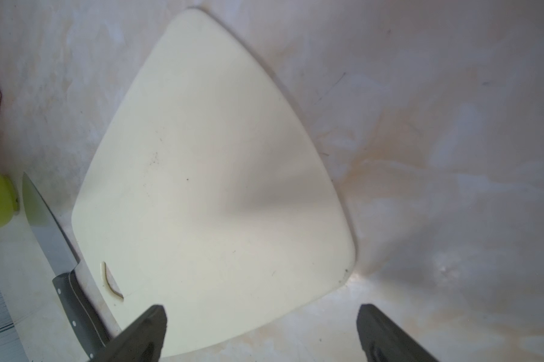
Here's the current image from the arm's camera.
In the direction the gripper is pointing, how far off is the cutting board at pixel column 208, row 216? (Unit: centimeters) 6.2 cm along the approach axis.
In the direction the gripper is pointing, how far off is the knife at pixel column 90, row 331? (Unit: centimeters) 9.0 cm along the approach axis.
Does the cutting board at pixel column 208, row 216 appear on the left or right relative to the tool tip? Easy: left.
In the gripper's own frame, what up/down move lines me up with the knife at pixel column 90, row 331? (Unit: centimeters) It's 18.1 cm down.
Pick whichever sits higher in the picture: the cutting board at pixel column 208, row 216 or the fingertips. In the picture, the cutting board at pixel column 208, row 216 appears higher than the fingertips.
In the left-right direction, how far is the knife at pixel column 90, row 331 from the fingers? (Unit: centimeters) It's 22.0 cm left.
